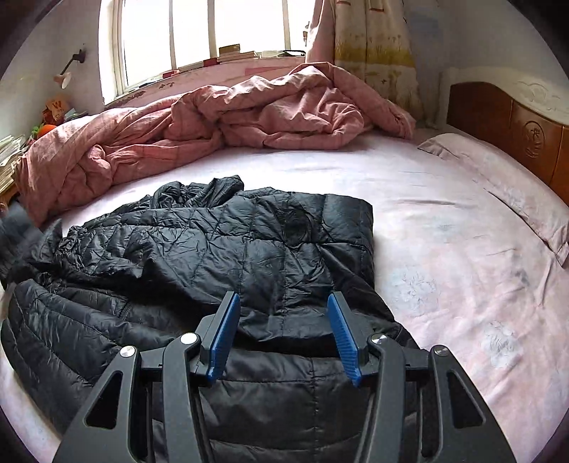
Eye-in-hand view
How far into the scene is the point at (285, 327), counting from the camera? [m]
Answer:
0.164m
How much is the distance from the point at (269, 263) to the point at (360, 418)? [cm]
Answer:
16.6cm
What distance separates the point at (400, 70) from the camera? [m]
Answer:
0.695m
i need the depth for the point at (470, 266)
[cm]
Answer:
21.9cm
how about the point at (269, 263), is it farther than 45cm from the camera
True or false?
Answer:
false
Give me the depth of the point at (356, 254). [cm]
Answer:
20.7cm
